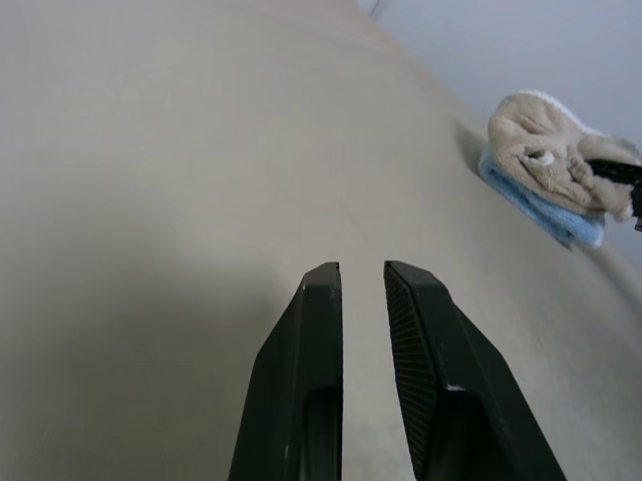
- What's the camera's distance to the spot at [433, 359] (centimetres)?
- 6.3 centimetres.
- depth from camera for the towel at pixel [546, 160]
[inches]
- 15.3 inches.
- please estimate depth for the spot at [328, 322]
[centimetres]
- 6.9 centimetres.
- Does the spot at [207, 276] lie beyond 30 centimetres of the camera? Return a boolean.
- False
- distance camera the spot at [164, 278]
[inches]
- 5.5 inches.
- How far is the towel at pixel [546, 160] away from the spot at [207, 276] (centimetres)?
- 36.9 centimetres.
